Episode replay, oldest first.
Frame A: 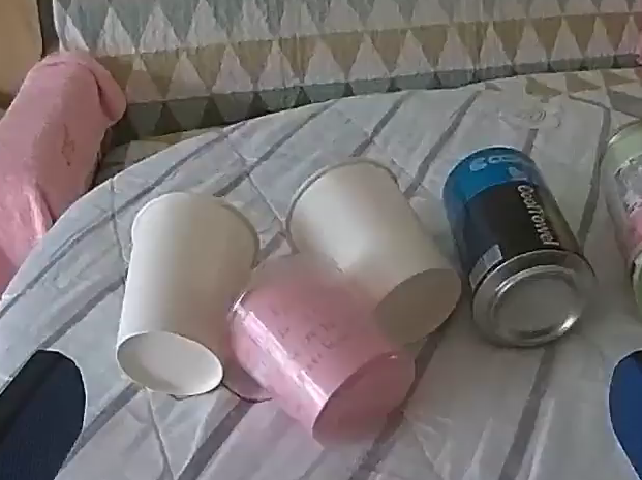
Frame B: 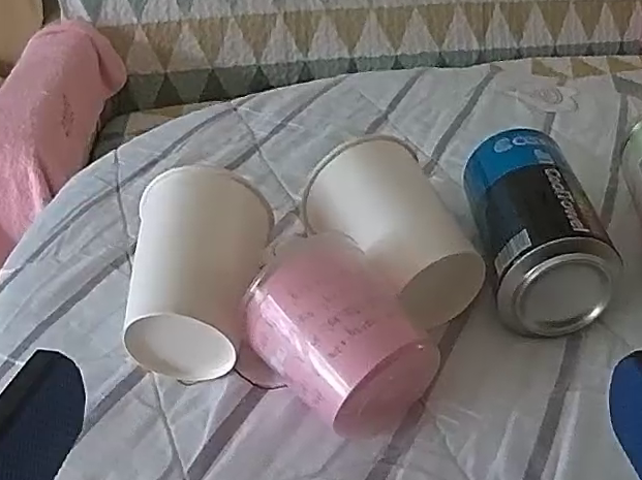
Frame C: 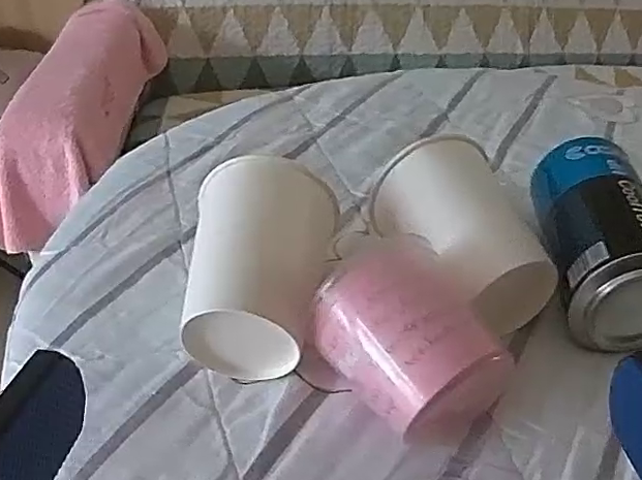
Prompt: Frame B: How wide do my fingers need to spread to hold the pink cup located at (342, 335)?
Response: About 5.8 centimeters.

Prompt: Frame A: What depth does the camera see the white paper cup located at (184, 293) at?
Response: The white paper cup located at (184, 293) sits about 28.3 centimeters away.

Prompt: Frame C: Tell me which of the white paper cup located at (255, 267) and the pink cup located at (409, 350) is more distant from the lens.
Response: The white paper cup is farther.

